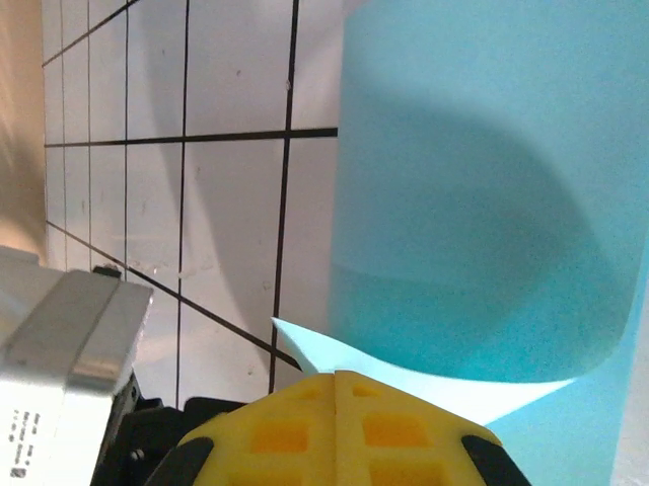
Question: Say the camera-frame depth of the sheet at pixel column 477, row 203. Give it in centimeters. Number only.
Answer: 12

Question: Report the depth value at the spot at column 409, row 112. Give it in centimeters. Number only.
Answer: 13

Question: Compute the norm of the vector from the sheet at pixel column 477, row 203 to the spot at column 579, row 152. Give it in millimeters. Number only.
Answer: 28

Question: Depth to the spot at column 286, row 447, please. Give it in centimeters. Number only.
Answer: 7

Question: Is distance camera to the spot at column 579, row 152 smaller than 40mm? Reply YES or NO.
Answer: NO

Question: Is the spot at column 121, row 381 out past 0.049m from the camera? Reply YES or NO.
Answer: YES

